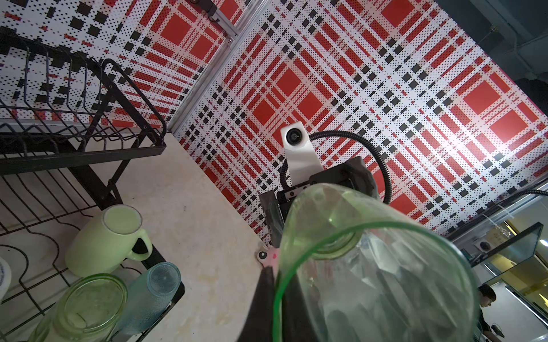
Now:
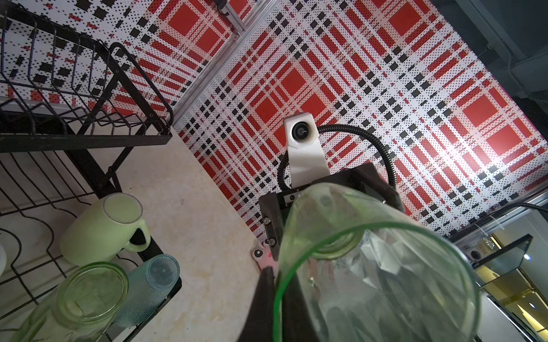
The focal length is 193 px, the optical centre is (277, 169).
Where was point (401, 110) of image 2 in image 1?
[399, 103]
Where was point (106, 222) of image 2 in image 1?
[106, 233]
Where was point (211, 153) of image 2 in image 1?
[212, 158]
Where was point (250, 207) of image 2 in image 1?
[253, 209]
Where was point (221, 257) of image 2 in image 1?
[226, 261]
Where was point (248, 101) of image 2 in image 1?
[245, 105]
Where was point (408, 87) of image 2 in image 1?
[405, 79]
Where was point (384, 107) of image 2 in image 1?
[381, 101]
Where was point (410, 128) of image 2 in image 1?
[410, 120]
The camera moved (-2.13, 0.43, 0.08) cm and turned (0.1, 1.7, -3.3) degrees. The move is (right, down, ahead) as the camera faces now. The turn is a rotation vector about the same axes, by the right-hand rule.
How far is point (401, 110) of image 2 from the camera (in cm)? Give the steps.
In image 1: (399, 103)
Lens distortion: small
Corrected for the turn = (399, 103) rotated by (-0.1, -1.7, 3.3) degrees = (395, 111)
Shift in x = 395 - 401 = -6 px, too small to triangulate
Depth by eye: about 65.4 cm
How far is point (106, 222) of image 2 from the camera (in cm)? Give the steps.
In image 1: (106, 233)
Lens distortion: small
Corrected for the turn = (106, 233) rotated by (-0.1, -1.7, 3.3) degrees = (92, 225)
Shift in x = 92 - 106 = -14 px
Pixels from centre = 92 - 277 = -185 px
Depth = (focal length * move right - pixels from centre * move ahead) / shift = (193 * (-2.13) - (-185) * 0.08) / (-14) = (-411.09 - (-14.8)) / (-14) = -396.29 / (-14) = 28.3 cm
